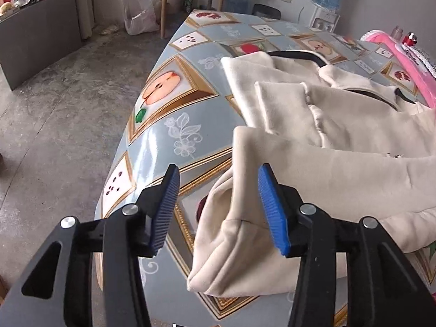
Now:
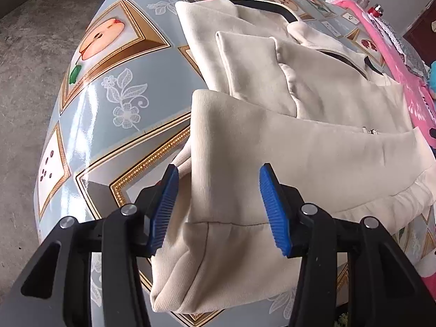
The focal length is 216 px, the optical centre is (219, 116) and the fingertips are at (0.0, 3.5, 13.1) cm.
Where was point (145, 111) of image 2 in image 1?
[199, 145]
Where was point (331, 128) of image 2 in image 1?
[352, 154]
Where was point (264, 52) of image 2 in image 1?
[295, 96]
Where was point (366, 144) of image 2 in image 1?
[389, 166]
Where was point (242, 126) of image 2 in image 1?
[272, 153]
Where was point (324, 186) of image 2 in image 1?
[345, 204]
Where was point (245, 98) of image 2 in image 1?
[276, 133]
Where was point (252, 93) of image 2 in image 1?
[284, 131]
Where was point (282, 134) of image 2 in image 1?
[306, 160]
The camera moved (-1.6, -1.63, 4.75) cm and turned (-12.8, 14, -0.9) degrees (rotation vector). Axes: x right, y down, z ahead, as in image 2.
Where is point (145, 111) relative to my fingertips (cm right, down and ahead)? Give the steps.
Match in image 1: (199, 145)
Lens distortion: small
Without the rotation = (199, 145) rotated by (12.8, -14, 0.9) degrees = (143, 96)
Disparity in y = 96 - 111 = -15 px
Pixels from centre = 96 - 116 = -20 px
Depth = (focal length * move down - pixels from centre * move ahead) / disparity = (216 * (-1.63) - (-20) * 4.75) / (-15) = (-352.08 - (-95)) / (-15) = -257.08 / (-15) = 17.1 cm
Right of the camera ≈ -6.2 cm
Down from the camera ≈ -0.4 cm
Offset = (right, down, depth) - fingertips = (-6.2, -0.4, 17.1) - (0.0, 3.5, 13.1) = (-6.2, -3.9, 4.0) cm
If I closed now, would that point be between the fingertips? no
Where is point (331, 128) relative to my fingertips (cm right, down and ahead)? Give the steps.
Match in image 1: (352, 154)
Lens distortion: too large to triangulate
Depth ≈ 19.0 cm
Right of the camera ≈ 10.8 cm
Down from the camera ≈ 1.2 cm
Offset = (right, down, depth) - fingertips = (10.8, 1.2, 19.0) - (0.0, 3.5, 13.1) = (10.8, -2.3, 5.9) cm
If I closed now, would that point be between the fingertips? no
